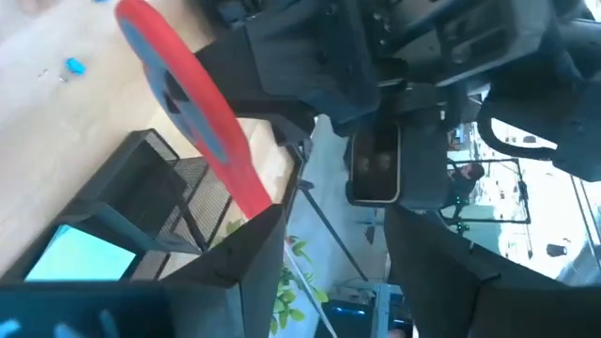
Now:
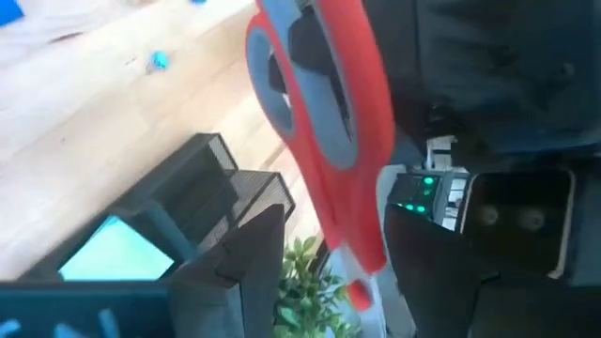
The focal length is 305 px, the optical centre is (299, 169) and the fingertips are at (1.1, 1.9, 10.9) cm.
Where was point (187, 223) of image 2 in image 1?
[140, 217]
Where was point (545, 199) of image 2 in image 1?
[389, 146]
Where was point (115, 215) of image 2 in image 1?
[65, 223]
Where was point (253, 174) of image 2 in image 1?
[195, 160]
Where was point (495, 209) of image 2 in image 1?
[367, 159]
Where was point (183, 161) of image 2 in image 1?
[124, 160]
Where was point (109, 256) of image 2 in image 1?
[70, 262]
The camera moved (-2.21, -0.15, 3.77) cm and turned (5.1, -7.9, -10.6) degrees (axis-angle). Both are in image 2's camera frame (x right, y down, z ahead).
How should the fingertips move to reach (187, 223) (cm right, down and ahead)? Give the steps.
Same point in image 1: (140, 217)
Lens distortion: small
With the camera's turn undone = (140, 217) rotated by (-5.1, 7.9, 10.6) degrees = (180, 216)
Disparity in x = 180 - 187 = -7 px, too small to triangulate
Depth by eye ~ 30.4 cm
Right of the camera ~ -11.3 cm
Down from the camera ~ 5.5 cm
From the fingertips = (right, down, depth) - fingertips = (-11.3, 5.5, 30.4) - (1.1, 1.9, 10.9) = (-12.4, 3.6, 19.5) cm
Between the fingers? no
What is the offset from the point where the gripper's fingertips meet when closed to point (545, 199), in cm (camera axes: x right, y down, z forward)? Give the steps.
Same point in image 1: (389, 146)
Lens distortion: small
With the camera's turn undone = (389, 146) rotated by (-5.1, 7.9, 10.6) degrees = (437, 194)
Disparity in x = 437 - 545 = -108 px
Pixels from centre = 437 - 299 = 138 px
Depth = (focal length * move right - pixels from centre * move ahead) / disparity = (305 * (-2.21) - 138 * 3.77) / (-108) = (-674.05 - 520.26) / (-108) = -1194.31 / (-108) = 11.1 cm
Right of the camera = (x - centre x) * depth / focal length = (545 - 299) * 11.1 / 305 = 9.0 cm
Down from the camera = (y - centre y) * depth / focal length = (199 - 169) * 11.1 / 305 = 1.1 cm
From the fingertips = (right, down, depth) - fingertips = (9.0, 1.1, 11.1) - (1.1, 1.9, 10.9) = (7.9, -0.8, 0.2) cm
Between the fingers? no
